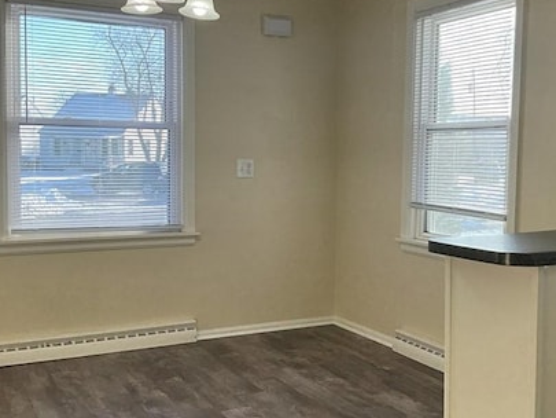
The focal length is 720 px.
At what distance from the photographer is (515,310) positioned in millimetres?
2181

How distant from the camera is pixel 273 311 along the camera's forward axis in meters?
4.94

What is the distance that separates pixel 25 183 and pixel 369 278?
2207 millimetres

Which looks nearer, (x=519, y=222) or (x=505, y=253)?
(x=505, y=253)

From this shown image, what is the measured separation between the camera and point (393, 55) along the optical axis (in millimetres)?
4435

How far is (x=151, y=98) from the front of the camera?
4452mm

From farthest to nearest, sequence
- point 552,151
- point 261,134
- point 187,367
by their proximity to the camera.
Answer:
point 261,134 → point 187,367 → point 552,151

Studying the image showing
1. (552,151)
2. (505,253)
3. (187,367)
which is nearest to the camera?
(505,253)

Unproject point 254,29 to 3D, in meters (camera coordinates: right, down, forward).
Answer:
(-0.15, -1.17, 4.71)

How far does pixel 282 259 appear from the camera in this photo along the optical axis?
4.94 meters

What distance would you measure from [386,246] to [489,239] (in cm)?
222

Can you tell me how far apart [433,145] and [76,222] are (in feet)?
7.06

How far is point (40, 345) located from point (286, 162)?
6.30ft

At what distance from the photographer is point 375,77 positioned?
15.1ft

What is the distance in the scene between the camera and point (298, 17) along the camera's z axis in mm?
4850

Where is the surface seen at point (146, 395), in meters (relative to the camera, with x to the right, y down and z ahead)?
(-0.65, 0.92, 3.63)

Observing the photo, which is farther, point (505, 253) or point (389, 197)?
point (389, 197)

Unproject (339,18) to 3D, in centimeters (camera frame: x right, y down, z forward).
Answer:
(43, -132, 497)

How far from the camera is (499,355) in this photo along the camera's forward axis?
226 cm

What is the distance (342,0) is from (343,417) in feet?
9.53

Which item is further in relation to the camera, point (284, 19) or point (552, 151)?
point (284, 19)

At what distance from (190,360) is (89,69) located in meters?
1.80

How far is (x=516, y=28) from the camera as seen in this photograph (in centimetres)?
346
